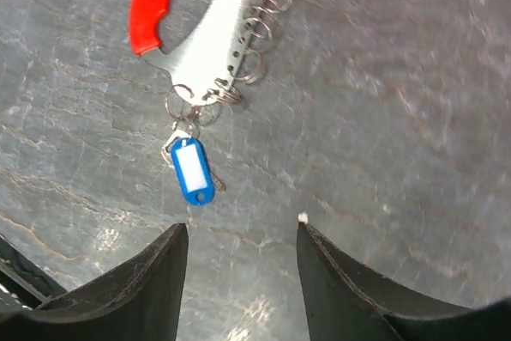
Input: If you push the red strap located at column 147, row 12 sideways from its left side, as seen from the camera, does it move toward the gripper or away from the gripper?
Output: Toward the gripper
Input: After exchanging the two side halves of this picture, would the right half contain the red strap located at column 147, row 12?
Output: Yes
